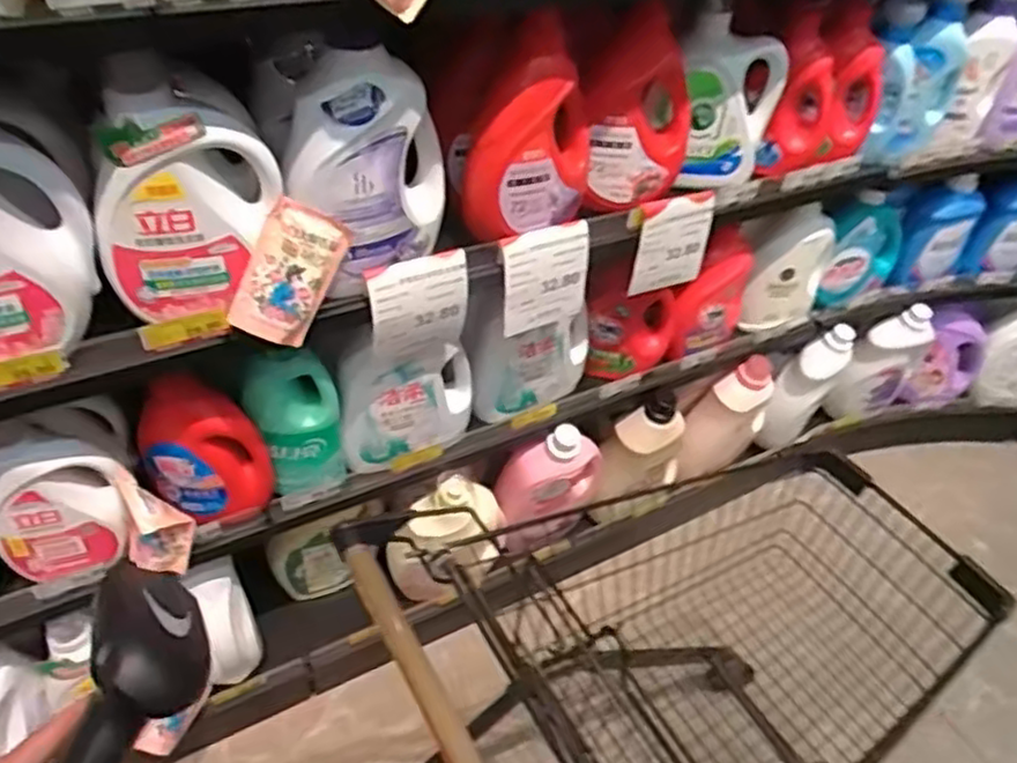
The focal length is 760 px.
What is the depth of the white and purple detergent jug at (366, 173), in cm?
90.9
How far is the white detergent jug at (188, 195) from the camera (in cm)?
81.7
